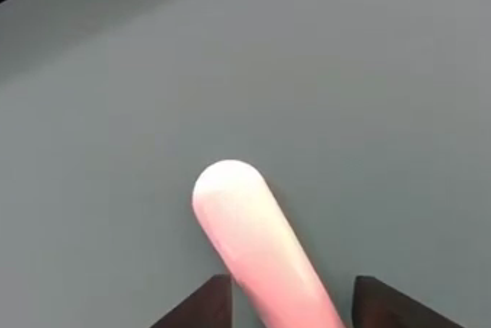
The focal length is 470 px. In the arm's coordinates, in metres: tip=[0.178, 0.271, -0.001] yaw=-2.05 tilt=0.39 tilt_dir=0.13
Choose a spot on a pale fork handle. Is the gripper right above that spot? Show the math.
Pale fork handle: pixel (270, 275)
Where the gripper would land: (295, 295)
Offset right in the image ~ -0.004 m
Offset up in the image ~ 0.006 m
Image right, in the arm's axes = (cos(yaw), sin(yaw)) = (cos(-2.05), sin(-2.05)) = (-0.461, -0.887)
Image up, in the arm's axes = (-sin(yaw), cos(yaw)) = (0.887, -0.461)
Move = offset right * image right + offset up * image up = -0.004 * (-0.461, -0.887) + 0.006 * (0.887, -0.461) = (0.007, 0.001) m
Goal = tip + move = (0.178, 0.271) + (0.007, 0.001) = (0.185, 0.272) m
Length of the move = sqrt(0.007**2 + 0.001**2) = 0.007 m
Lined up (within 0.02 m)? 0.007 < 0.02, so yes
